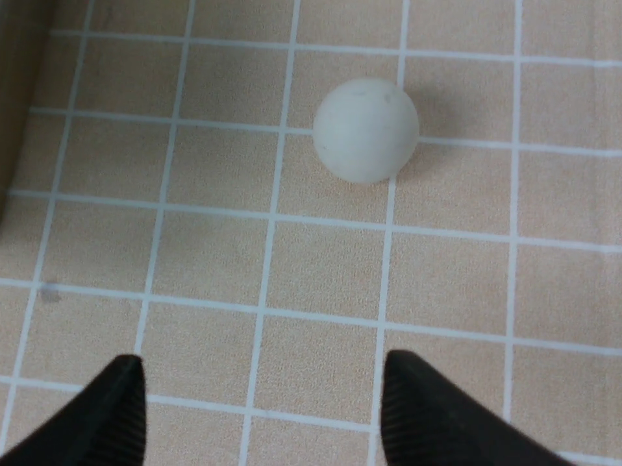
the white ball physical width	4 cm
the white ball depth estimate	21 cm
